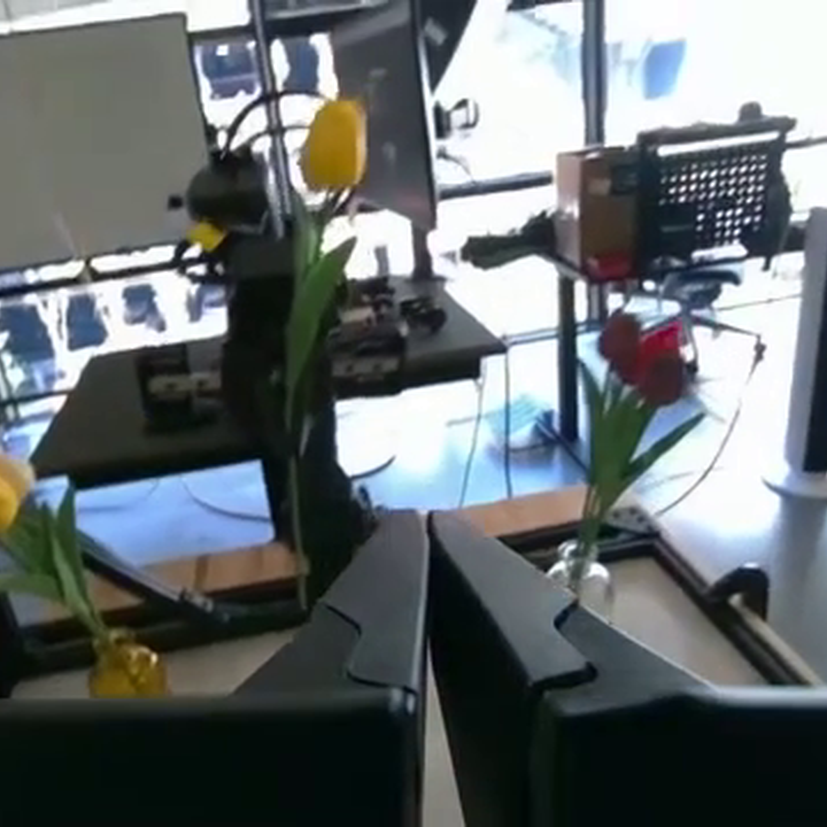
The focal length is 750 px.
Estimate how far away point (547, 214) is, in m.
2.721
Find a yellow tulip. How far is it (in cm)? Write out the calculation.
Position in the image: (334, 152)
Endpoints: (334, 102), (334, 189)
Size in the image = 189 - 102 = 87 px
Physical size ~ 4.4 cm
Depth = focal length * physical size / size in the image = 750 * 4.4 / 87 = 37.9 cm
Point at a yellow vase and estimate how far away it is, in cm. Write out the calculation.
Position in the image: (129, 676)
Endpoints: (93, 669), (164, 669)
Size in the image = 164 - 93 = 71 px
Physical size ~ 5.8 cm
Depth = focal length * physical size / size in the image = 750 * 5.8 / 71 = 61.3 cm
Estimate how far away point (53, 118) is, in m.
2.982
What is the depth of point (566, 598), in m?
0.076
